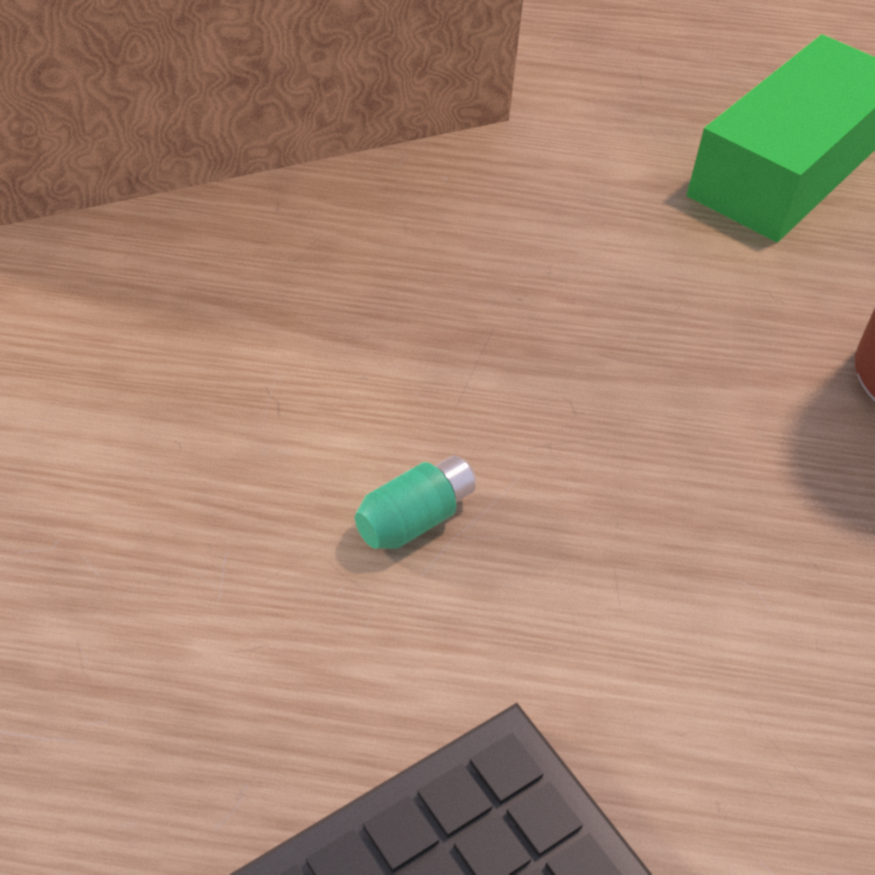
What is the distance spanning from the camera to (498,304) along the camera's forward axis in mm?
531

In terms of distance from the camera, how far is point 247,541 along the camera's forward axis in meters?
0.441

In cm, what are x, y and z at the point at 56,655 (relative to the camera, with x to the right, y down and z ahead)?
(-12.6, 7.2, 40.6)

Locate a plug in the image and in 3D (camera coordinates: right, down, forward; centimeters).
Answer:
(414, 502), at (-0.8, 2.3, 43.1)

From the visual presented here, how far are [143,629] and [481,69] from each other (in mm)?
322

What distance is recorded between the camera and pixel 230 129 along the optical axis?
55.8cm

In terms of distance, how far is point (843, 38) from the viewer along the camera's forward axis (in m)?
0.692

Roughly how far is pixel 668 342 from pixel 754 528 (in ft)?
0.326

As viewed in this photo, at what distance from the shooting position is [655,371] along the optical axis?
51.0 cm

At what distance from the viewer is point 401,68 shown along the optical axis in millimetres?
572

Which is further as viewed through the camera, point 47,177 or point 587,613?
point 47,177

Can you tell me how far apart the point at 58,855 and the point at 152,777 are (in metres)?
0.035

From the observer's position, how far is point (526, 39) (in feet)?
2.207

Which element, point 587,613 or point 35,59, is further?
point 35,59

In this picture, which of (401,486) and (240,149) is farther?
(240,149)

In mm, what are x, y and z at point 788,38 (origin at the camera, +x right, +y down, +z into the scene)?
(197, -223, 690)

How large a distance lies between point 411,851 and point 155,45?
343mm

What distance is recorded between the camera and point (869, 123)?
1.924 feet
